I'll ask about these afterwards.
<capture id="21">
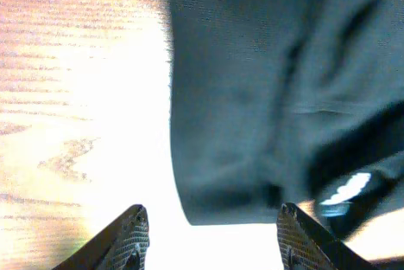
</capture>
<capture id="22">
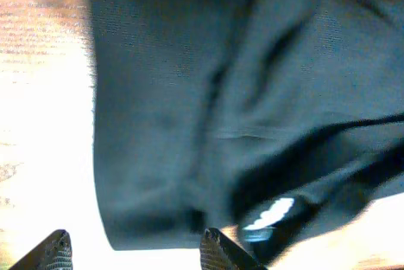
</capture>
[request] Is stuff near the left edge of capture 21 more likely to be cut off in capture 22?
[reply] Yes.
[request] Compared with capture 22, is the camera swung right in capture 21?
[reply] No.
